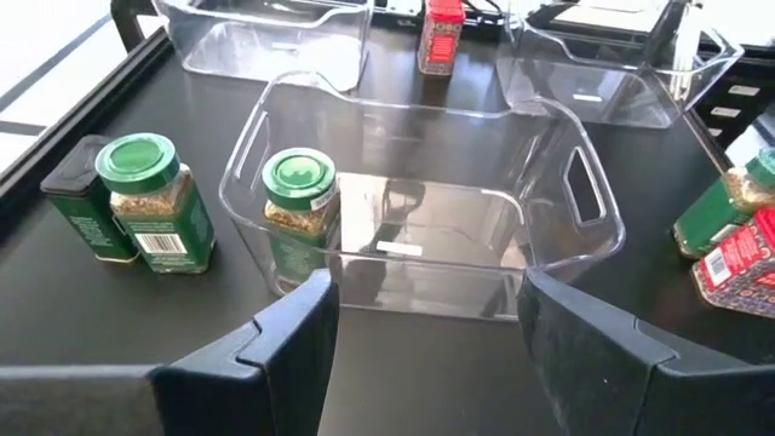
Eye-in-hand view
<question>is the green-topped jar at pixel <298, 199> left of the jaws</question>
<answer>yes</answer>
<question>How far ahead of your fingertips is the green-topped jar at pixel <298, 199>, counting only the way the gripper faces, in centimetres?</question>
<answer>12.6</answer>
